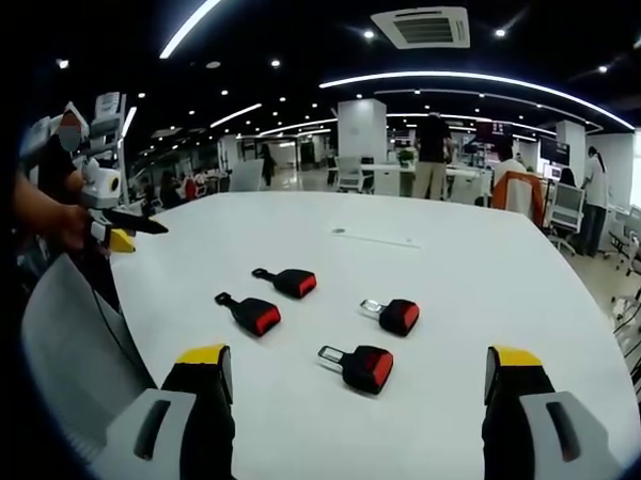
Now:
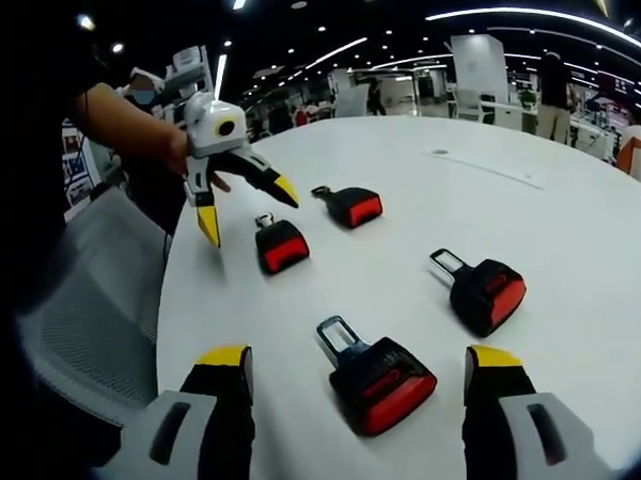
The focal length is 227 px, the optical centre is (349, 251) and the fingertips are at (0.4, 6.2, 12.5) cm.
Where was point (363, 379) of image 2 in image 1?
[362, 362]
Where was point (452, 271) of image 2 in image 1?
[375, 310]
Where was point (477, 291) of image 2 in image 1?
[393, 314]
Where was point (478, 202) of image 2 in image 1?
[376, 267]
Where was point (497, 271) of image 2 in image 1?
[401, 303]
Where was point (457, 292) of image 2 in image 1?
[383, 318]
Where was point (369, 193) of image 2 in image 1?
[306, 273]
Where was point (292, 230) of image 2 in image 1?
[265, 303]
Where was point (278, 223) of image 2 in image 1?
[248, 300]
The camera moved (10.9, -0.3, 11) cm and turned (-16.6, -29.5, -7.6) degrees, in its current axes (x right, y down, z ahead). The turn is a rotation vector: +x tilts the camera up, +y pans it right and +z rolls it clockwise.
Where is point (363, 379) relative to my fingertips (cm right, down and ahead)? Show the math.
In image 1: (362, 362)
Lens distortion: noticeable, but triangulation still works here
Without the rotation = (362, 362) rotated by (16.6, 29.5, 7.6) degrees = (474, 307)
Parallax in x = 474 - 363 = 111 px
Pixels from centre = 474 - 349 = 125 px
Depth = (focal length × move right - pixels from centre × move ahead) / parallax = (227 × 10.9 - 125 × 11) / 111 = (2474.3 - 1375) / 111 = 1099.3 / 111 = 9.9 cm
Right of the camera ≈ 0.7 cm
Down from the camera ≈ 6.4 cm
From the fingertips = (right, down, depth) - fingertips = (0.7, 6.4, 9.9) - (0.4, 6.2, 12.5) = (0.3, 0.2, -2.6) cm
Between the fingers? maybe
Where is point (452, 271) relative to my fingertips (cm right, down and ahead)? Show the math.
In image 1: (375, 310)
Lens distortion: too large to triangulate
Depth ≈ 17.5 cm
Right of the camera ≈ 8.6 cm
Down from the camera ≈ 1.7 cm
From the fingertips = (right, down, depth) - fingertips = (8.6, 1.7, 17.5) - (0.4, 6.2, 12.5) = (8.2, -4.5, 5.0) cm
Between the fingers? no
